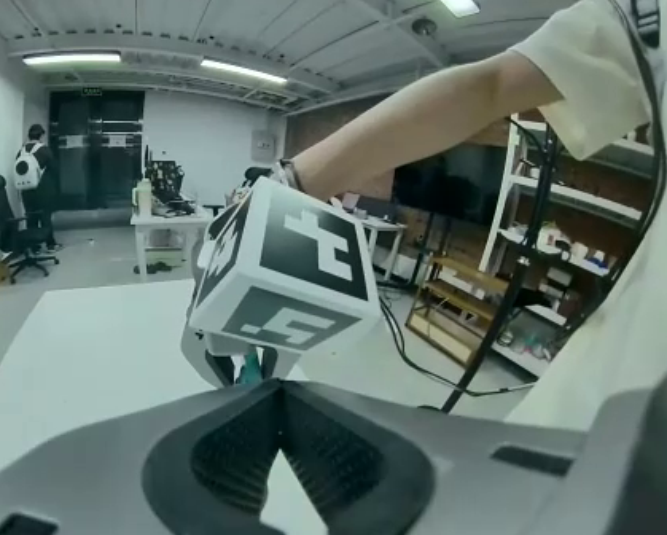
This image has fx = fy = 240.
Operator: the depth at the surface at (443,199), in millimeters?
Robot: Roughly 2488 millimeters
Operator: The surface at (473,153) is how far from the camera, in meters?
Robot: Roughly 2.174 meters
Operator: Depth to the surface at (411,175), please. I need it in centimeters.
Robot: Roughly 268.0 centimeters
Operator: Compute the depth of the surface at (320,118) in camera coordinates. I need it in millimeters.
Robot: Roughly 4030 millimeters
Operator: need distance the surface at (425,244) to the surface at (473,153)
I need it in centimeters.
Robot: Roughly 109.8 centimeters
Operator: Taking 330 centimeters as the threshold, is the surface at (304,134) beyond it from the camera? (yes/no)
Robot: Yes
